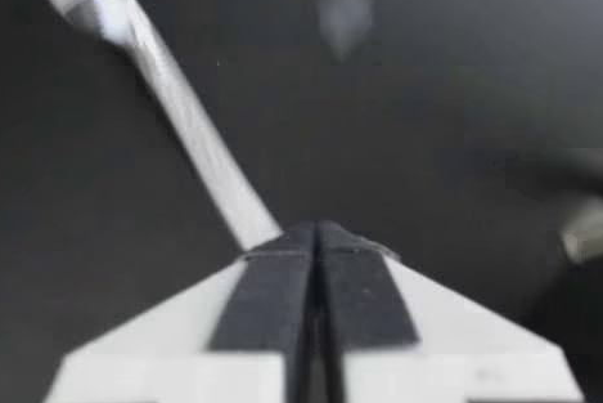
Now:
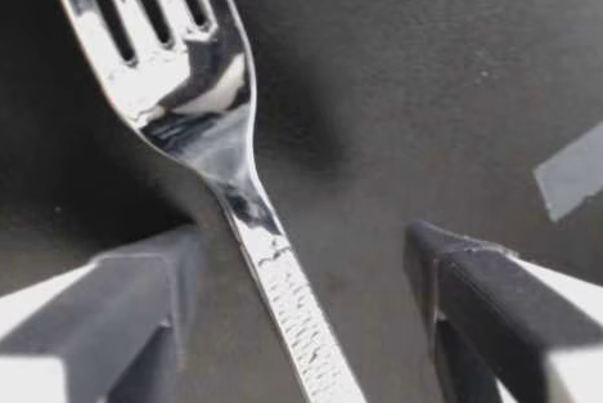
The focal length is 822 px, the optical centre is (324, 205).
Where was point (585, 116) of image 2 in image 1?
out of view
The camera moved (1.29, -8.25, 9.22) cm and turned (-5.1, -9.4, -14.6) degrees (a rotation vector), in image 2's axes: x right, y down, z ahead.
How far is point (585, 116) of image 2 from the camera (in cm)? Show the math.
Match in image 1: out of view, so can't triangulate
Depth by eye ≈ 18.7 cm
